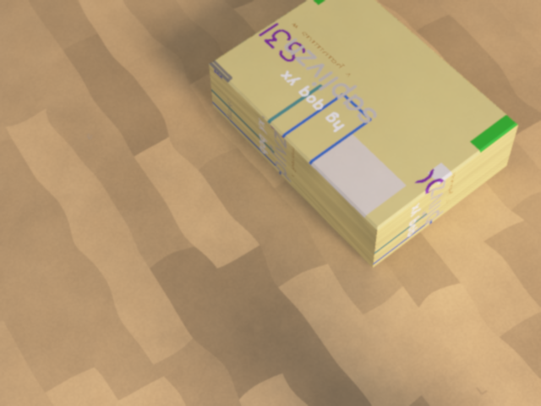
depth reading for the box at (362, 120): 41.1 cm
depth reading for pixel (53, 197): 43.0 cm
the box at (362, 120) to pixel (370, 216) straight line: 3.9 cm
